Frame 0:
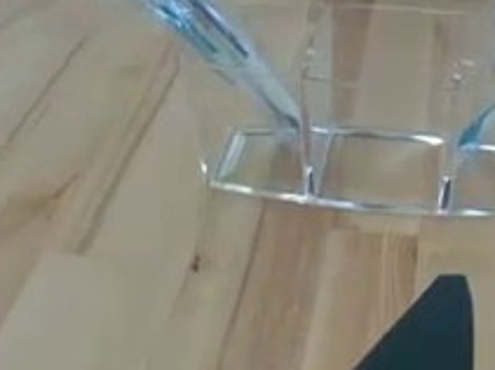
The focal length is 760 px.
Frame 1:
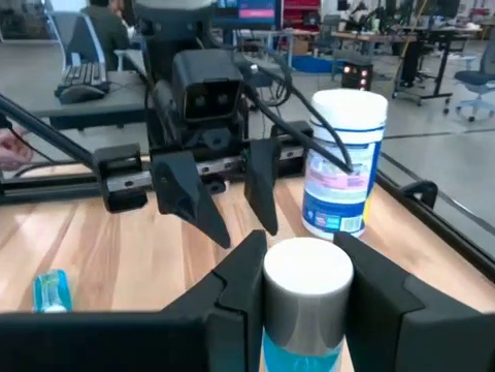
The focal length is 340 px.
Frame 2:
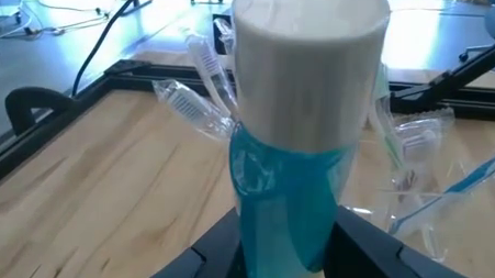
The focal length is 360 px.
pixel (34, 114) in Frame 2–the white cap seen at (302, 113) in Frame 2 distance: 58 cm.
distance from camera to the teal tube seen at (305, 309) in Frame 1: 8 cm.
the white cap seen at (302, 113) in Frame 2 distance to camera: 5 cm.
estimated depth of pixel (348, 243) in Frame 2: 8 cm.
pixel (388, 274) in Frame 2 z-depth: 6 cm.
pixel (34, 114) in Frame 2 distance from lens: 53 cm.
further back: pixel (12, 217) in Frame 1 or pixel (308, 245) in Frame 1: Pixel (12, 217) in Frame 1.
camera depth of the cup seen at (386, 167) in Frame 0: 40 cm.
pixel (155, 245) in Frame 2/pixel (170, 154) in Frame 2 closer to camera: Pixel (155, 245) in Frame 2.
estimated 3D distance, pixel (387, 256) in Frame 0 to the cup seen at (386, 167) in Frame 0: 6 cm.
